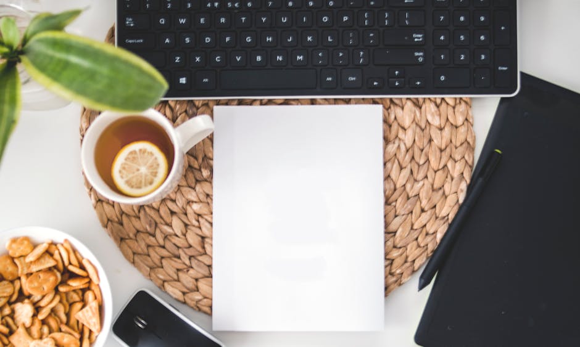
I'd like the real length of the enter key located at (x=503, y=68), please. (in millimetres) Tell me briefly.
Measured along its longest side, the enter key located at (x=503, y=68) is about 35 millimeters.
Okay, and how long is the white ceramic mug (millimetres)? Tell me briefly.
Measured end to end, the white ceramic mug is approximately 116 millimeters.
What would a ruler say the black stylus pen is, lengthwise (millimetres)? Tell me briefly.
Measured along its longest side, the black stylus pen is about 153 millimeters.
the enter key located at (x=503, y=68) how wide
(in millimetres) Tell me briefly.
Width-wise, the enter key located at (x=503, y=68) comes in at 18 millimeters.
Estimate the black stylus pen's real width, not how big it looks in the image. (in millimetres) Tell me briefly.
The estimated width of the black stylus pen is 9 millimeters.
